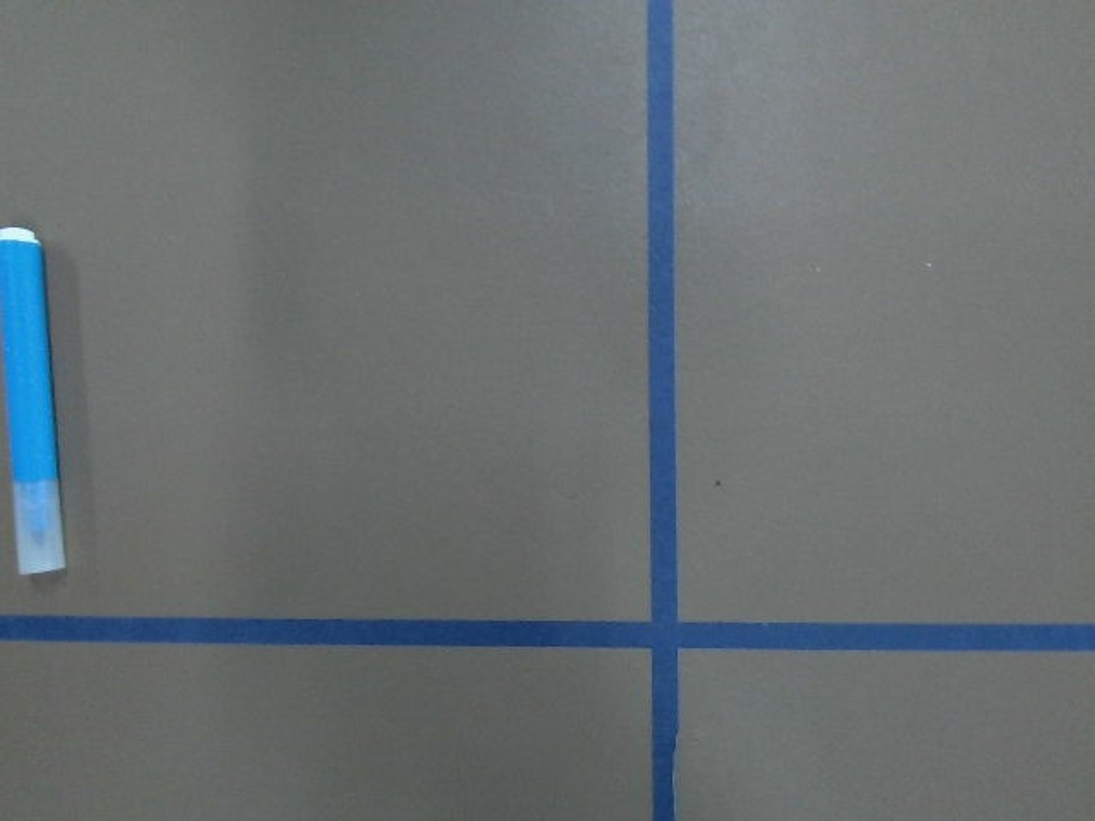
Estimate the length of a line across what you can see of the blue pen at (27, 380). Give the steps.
Actual size ≈ 13.3 cm
Edge pixels: (17, 228), (41, 571)
Size in the image = sqrt((41 - 17)^2 + (571 - 228)^2) = 344 px
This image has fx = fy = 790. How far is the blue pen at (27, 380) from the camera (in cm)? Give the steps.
Distance from the camera = focal length * actual size / size in the image = 790 * 13.3 / 344 = 30.5 cm
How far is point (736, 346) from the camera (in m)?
0.301
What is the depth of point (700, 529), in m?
0.300
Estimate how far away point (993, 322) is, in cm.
29.7
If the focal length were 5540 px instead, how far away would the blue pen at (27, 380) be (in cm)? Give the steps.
Distance from the camera = focal length * actual size / size in the image = 5540 * 13.3 / 344 = 214.2 cm
